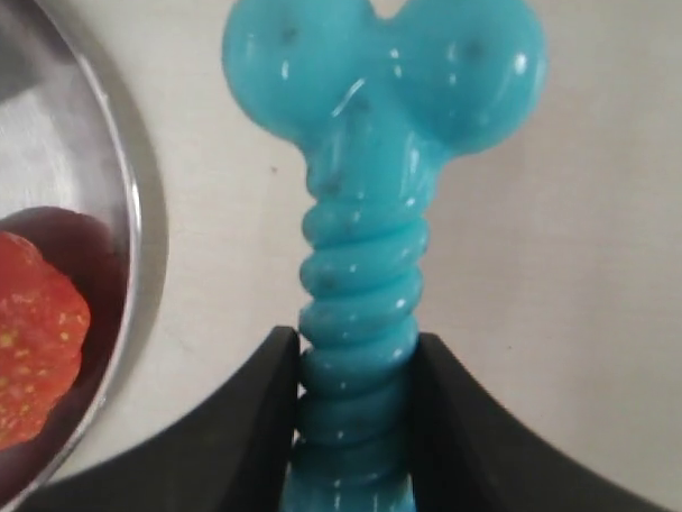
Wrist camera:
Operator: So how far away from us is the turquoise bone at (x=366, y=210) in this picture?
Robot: Roughly 0.100 meters.
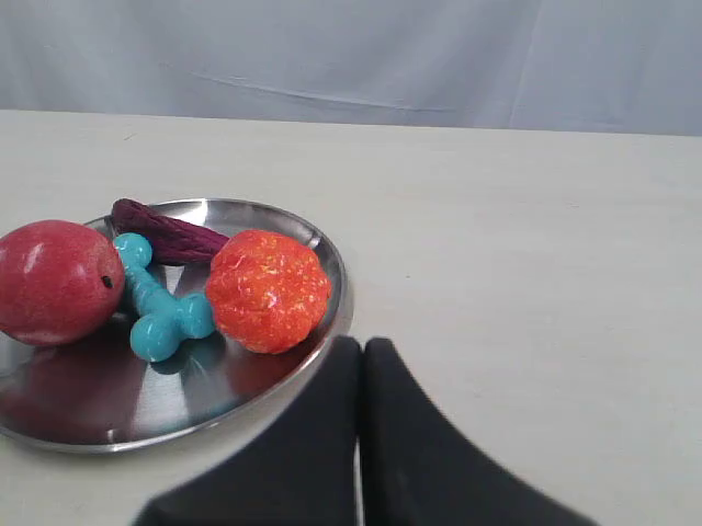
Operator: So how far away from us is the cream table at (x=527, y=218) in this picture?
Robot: Roughly 0.497 meters.
